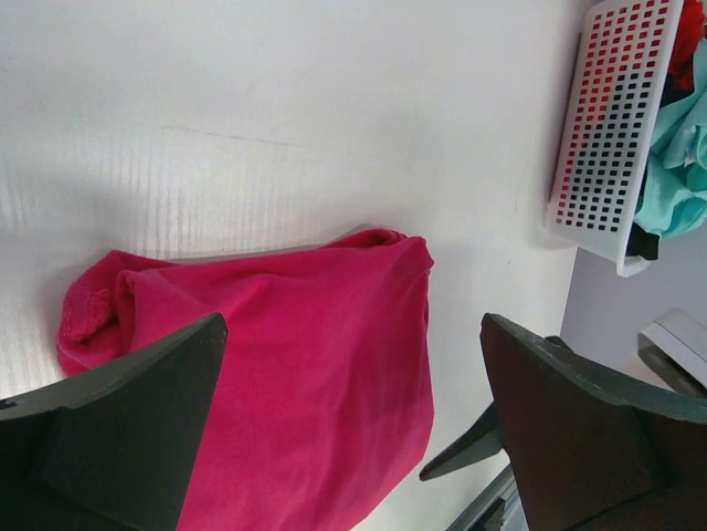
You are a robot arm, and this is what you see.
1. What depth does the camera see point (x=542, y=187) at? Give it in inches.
21.2
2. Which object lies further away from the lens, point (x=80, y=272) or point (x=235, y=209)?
point (x=235, y=209)
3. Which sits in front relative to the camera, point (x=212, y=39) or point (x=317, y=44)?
point (x=212, y=39)
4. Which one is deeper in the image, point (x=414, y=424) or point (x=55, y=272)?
point (x=414, y=424)
